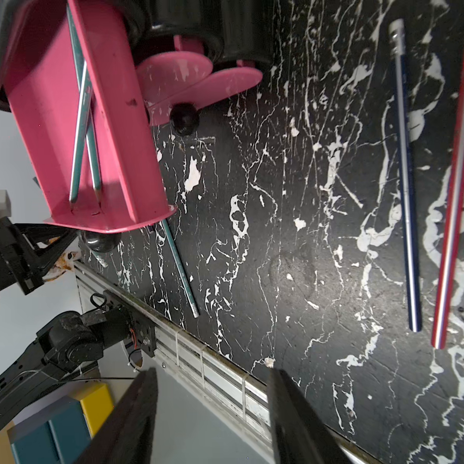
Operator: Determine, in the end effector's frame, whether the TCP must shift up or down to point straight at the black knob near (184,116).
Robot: up
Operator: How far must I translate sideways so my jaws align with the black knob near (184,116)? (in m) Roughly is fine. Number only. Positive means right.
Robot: -0.03
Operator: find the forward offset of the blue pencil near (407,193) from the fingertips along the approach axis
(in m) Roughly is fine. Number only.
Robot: 0.10
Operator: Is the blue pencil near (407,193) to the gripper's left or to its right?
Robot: right
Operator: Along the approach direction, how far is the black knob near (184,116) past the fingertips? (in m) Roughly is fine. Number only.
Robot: 0.22
